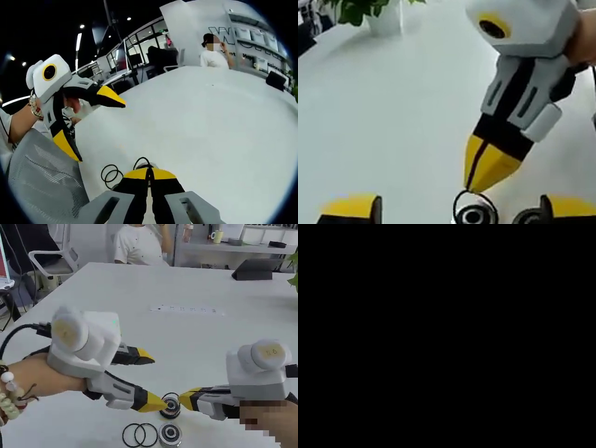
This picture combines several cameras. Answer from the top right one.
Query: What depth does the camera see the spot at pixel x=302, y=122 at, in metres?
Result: ~0.427m
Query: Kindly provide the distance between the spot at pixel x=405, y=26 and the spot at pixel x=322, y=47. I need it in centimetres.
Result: ~37.0cm
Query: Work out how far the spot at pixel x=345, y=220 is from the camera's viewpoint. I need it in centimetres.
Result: ~8.4cm
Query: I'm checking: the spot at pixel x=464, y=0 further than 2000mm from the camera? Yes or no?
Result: No
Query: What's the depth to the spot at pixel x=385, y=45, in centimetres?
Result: ~70.8cm
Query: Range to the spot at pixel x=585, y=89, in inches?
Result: ~13.9in
